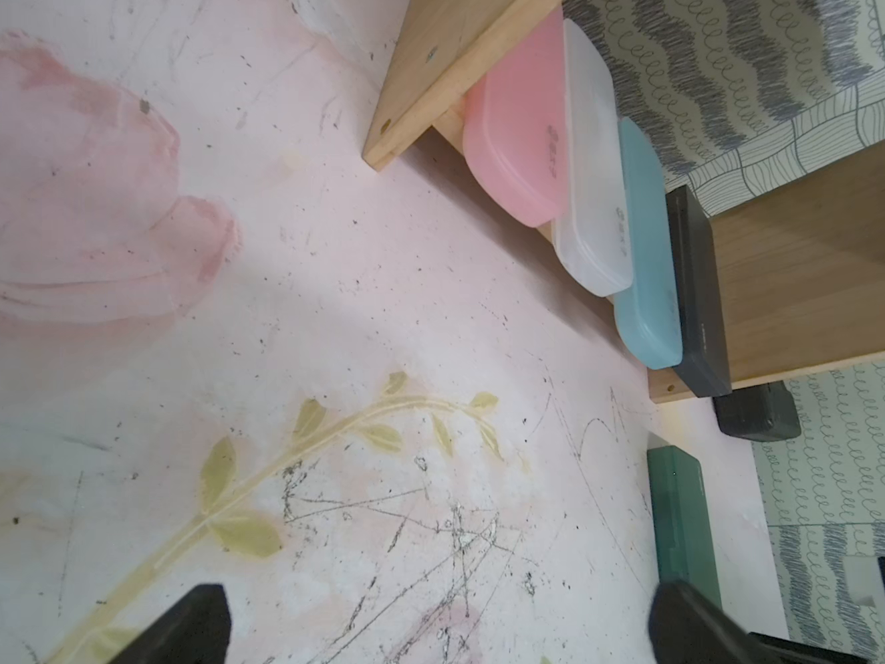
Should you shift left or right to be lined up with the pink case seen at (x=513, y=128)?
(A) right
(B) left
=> A
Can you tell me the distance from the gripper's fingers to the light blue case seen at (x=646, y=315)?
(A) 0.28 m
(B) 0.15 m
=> A
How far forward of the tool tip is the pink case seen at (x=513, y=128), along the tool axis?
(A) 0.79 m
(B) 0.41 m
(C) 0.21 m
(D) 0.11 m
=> C
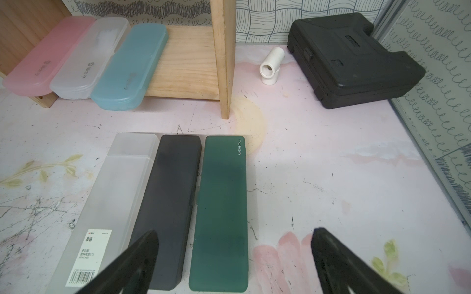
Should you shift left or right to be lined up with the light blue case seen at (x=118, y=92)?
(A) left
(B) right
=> A
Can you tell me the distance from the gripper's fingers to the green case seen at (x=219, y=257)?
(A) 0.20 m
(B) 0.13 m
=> B
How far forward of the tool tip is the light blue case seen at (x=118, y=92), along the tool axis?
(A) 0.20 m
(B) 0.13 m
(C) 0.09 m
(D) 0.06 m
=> A
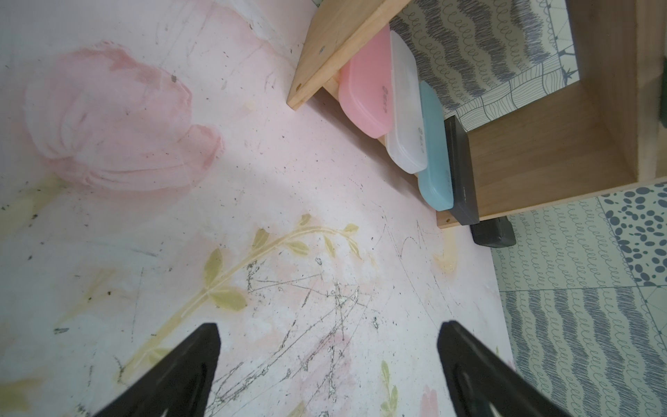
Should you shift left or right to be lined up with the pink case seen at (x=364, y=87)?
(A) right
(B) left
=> A
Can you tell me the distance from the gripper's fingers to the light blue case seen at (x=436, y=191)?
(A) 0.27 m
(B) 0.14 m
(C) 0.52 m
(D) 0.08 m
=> A
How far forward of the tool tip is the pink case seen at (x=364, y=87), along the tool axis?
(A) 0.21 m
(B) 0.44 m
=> A
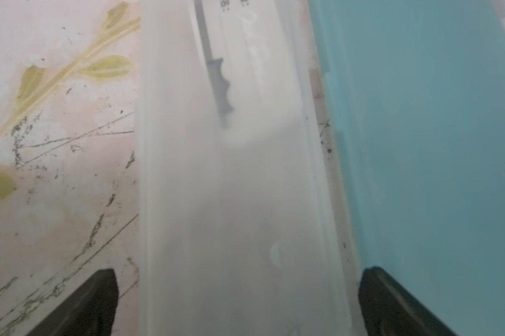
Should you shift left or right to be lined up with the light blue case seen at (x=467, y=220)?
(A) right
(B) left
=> A
